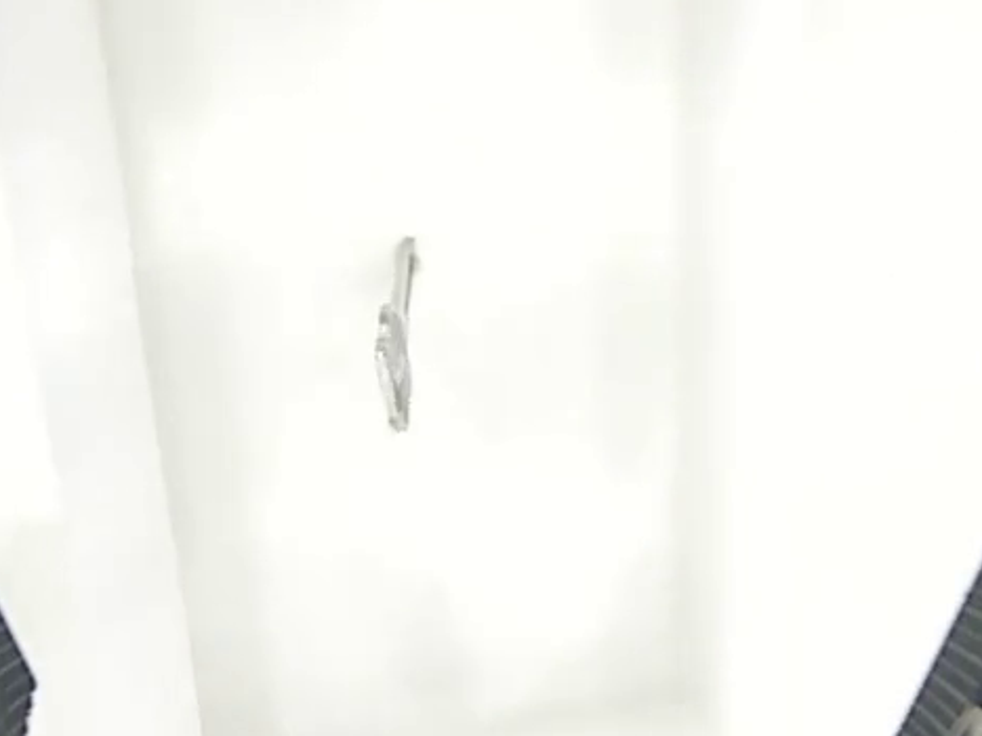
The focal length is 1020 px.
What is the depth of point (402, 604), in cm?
23.6
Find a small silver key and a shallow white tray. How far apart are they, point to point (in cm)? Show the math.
Small silver key: at (396, 333), depth: about 21.7 cm
Shallow white tray: at (17, 24), depth: about 19.2 cm
Difference in the image plane: about 9.3 cm
Depth difference = 21.7 - 19.2 = 2.5 cm
Straight-line distance = sqrt(difference in the image plane^2 + depth difference^2) = sqrt(9.3^2 + 2.5^2) = 9.6 cm
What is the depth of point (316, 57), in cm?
20.3
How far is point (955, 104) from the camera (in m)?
0.250
